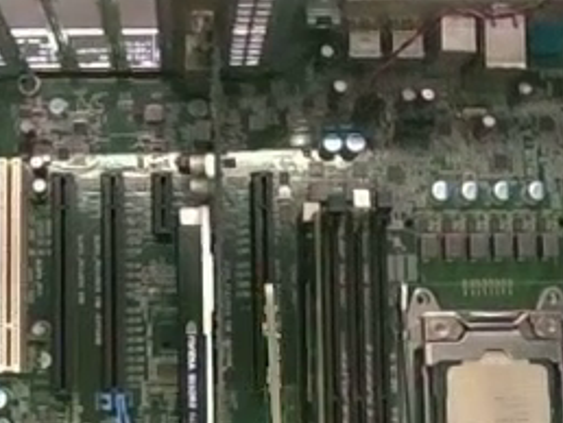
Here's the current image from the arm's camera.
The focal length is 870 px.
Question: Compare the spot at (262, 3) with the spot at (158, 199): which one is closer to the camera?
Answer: The spot at (262, 3).

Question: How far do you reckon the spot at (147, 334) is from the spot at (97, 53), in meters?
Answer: 0.114 metres.

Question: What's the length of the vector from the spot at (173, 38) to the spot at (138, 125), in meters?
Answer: 0.053 metres.

